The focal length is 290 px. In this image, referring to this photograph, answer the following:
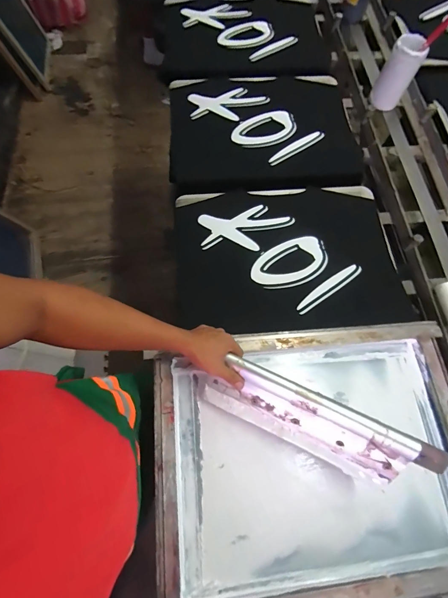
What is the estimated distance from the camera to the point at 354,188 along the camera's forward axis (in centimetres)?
85.1

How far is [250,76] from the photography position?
3.324 feet

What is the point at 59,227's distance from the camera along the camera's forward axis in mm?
1716

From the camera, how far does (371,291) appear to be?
0.73 m

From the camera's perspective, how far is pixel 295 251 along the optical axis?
76.3 cm

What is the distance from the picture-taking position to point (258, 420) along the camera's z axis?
0.55 meters

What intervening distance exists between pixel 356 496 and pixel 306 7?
1646 millimetres

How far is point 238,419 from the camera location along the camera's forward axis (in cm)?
59.6

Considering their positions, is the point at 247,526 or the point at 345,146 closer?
the point at 247,526

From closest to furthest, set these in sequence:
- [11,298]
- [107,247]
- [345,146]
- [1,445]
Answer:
[1,445], [11,298], [345,146], [107,247]

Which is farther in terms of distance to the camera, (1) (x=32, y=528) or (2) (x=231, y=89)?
(2) (x=231, y=89)

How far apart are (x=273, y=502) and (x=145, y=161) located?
1956mm

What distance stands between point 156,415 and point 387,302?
1.983 ft

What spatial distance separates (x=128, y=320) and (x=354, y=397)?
0.51 metres

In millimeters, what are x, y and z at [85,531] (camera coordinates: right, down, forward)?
(-137, 230, 285)

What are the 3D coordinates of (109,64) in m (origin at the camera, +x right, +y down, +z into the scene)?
(-0.866, -1.773, 2.214)

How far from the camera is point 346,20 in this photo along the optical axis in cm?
116.0

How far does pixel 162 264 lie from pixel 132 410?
1.02 m

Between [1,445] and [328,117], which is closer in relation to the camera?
[1,445]

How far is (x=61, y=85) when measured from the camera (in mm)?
2014

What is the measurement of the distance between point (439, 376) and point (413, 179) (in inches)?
23.77

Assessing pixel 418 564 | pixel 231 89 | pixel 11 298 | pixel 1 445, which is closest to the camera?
pixel 1 445

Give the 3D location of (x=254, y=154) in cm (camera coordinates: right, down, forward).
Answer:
(9.3, -43.6, 88.3)
